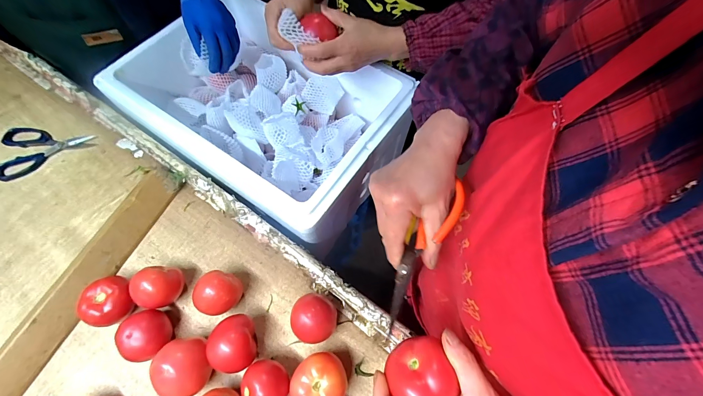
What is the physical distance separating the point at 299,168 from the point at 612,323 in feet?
1.565

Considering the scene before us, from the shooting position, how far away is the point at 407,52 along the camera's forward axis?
0.494m

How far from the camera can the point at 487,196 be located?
26.3 cm

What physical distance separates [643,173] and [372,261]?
43.94 inches

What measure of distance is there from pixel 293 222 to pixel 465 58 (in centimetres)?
31.6

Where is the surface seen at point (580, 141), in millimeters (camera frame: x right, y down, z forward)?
(158, -39, 211)

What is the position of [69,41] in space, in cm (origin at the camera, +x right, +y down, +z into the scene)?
(-54.5, -30.2, 59.0)

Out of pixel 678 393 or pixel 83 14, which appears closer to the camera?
pixel 678 393

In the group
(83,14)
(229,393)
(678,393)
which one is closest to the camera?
(678,393)

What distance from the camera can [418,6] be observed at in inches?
18.96

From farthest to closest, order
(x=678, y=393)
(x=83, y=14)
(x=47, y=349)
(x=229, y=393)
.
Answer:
(x=83, y=14)
(x=47, y=349)
(x=229, y=393)
(x=678, y=393)

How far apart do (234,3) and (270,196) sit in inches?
20.13

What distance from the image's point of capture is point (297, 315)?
0.421 metres

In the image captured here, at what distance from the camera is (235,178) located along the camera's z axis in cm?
50.8

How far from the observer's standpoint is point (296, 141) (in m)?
0.584

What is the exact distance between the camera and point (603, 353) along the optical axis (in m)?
0.166

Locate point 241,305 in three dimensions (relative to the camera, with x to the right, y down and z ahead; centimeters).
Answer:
(-16.8, 16.4, 46.4)

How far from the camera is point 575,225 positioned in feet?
0.585

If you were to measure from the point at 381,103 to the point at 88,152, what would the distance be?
1.975 ft

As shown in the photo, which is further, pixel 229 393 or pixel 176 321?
pixel 176 321

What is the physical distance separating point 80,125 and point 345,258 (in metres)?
0.888

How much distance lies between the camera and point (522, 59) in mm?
321

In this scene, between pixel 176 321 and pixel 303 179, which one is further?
pixel 303 179
